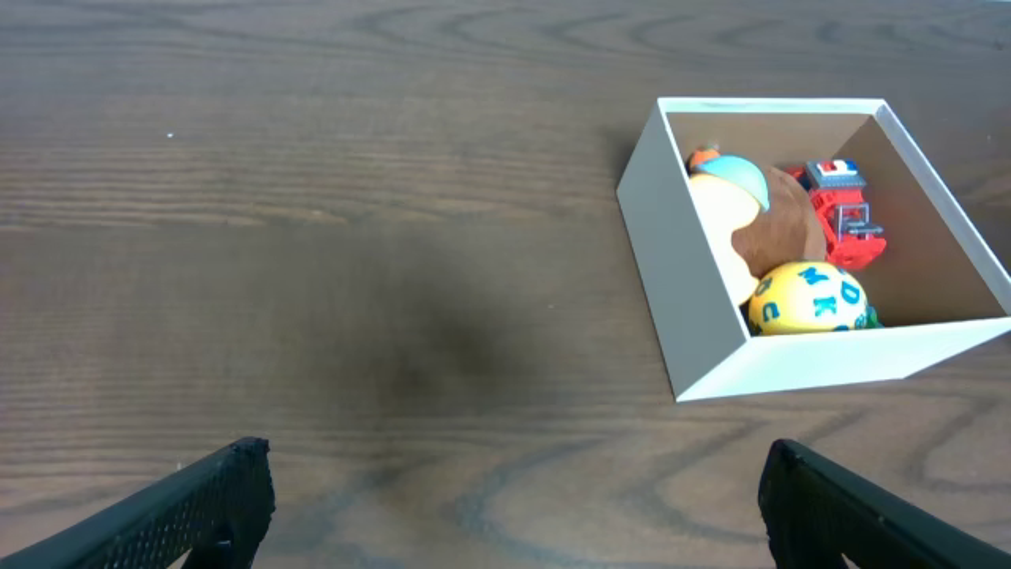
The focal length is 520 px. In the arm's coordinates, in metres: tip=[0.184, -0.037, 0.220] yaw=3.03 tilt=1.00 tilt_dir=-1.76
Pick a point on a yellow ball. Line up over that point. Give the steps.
Yellow ball: at (809, 299)
Going straight down, the gripper lands at: (457, 553)
Offset right in the picture ≈ 0.204 m
Offset up in the picture ≈ 0.136 m
Picture right, in the arm's axes = (cos(yaw), sin(yaw)) = (cos(3.03), sin(3.03)) = (-0.994, 0.111)
Picture up, in the arm's axes = (-sin(yaw), cos(yaw)) = (-0.111, -0.994)
Move = offset right × picture right + offset up × picture up = 0.204 × (-0.994, 0.111) + 0.136 × (-0.111, -0.994) = (-0.218, -0.113) m
Goal = tip + move = (0.184, -0.037) + (-0.218, -0.113) = (-0.034, -0.150) m
Distance to move = √((-0.218)² + (-0.113)²) = 0.246 m
Lined up to begin with (within 0.02 m)? 0.246 ≥ 0.02, so no
